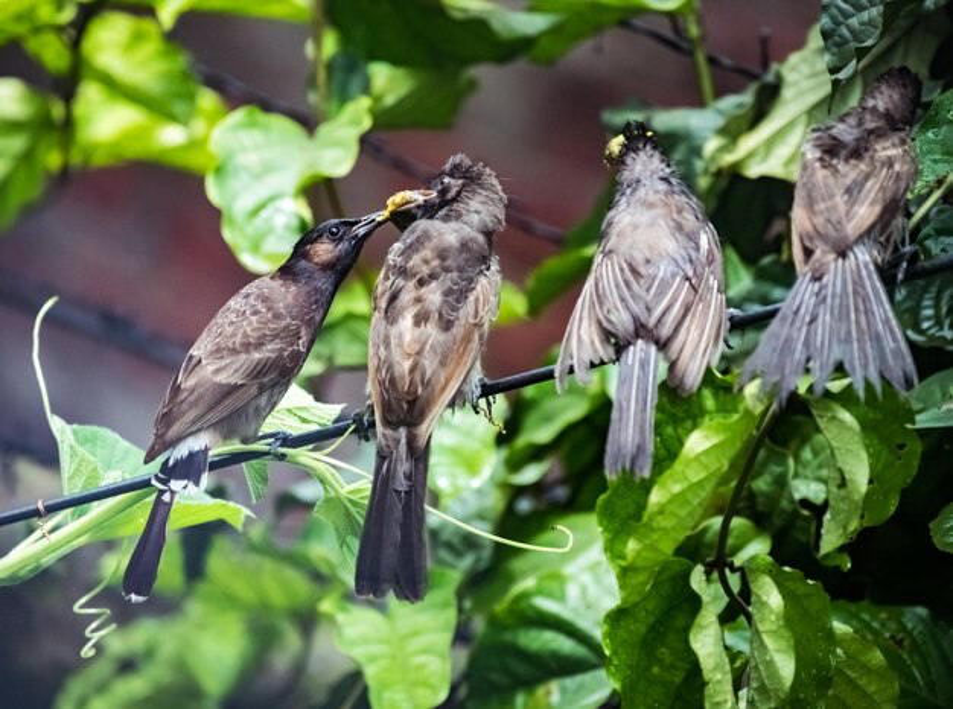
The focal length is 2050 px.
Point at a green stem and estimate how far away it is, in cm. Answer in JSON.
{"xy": [734, 508], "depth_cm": 92.1}
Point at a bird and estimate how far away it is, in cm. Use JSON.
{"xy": [425, 361], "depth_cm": 83.8}
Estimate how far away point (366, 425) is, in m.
0.856
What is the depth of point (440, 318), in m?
0.852
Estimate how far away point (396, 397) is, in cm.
83.2
